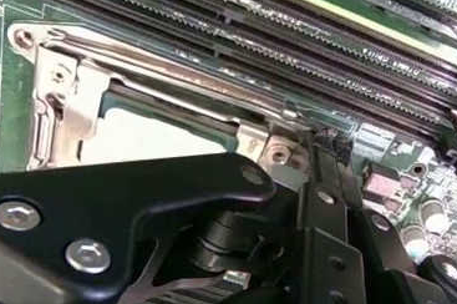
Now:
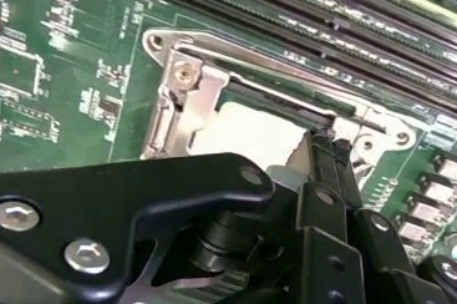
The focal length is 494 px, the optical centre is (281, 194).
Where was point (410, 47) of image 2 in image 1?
[321, 44]
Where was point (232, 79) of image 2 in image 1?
[114, 81]
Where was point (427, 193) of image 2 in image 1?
hidden
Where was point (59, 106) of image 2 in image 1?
out of view
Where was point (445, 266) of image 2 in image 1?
on the gripper
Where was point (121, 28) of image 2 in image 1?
out of view
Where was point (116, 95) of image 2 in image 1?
out of view
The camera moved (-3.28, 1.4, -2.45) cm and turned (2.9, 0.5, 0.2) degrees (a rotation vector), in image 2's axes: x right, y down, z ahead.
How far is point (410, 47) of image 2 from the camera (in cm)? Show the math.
Same point in image 1: (321, 44)
Lens distortion: small
With the camera's turn undone = (321, 44) rotated by (-2.9, -0.5, -0.2) degrees = (316, 71)
Shift in x = 316 - 410 = -94 px
Pixels from centre = 316 - 281 = 35 px
Depth = (focal length * move right - pixels from centre * move ahead) / shift = (494 * (-3.28) - 35 * (-2.45)) / (-94) = (-1620.32 - (-85.75)) / (-94) = -1534.57 / (-94) = 16.3 cm
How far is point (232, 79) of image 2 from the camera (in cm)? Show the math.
Same point in image 1: (114, 81)
Lens distortion: small
With the camera's turn undone = (114, 81) rotated by (-2.9, -0.5, -0.2) degrees = (111, 107)
Shift in x = 111 - 232 = -121 px
Pixels from centre = 111 - 281 = -170 px
Depth = (focal length * move right - pixels from centre * move ahead) / shift = (494 * (-3.28) - (-170) * (-2.45)) / (-121) = (-1620.32 - 416.5) / (-121) = -2036.82 / (-121) = 16.8 cm
